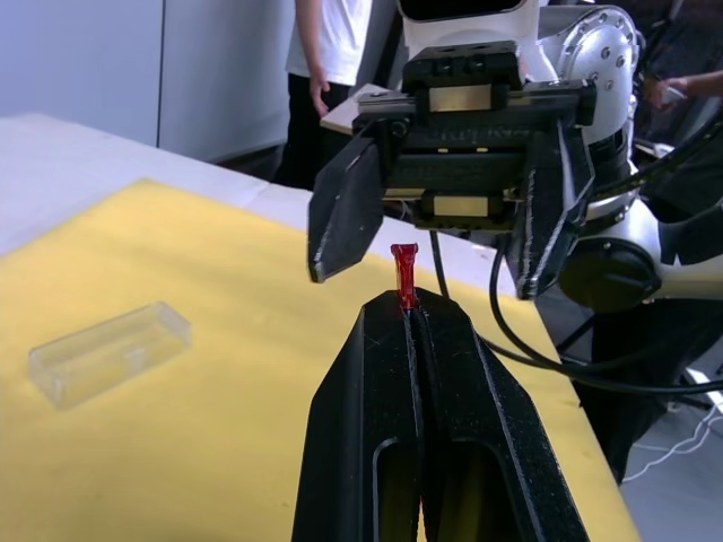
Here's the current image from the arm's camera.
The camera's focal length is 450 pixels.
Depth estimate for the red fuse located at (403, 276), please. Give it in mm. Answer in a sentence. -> The estimated depth of the red fuse located at (403, 276) from the camera is 90 mm.
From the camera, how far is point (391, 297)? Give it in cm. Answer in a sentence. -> From the viewpoint of this photo, point (391, 297) is 8.8 cm away.
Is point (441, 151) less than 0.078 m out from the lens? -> No
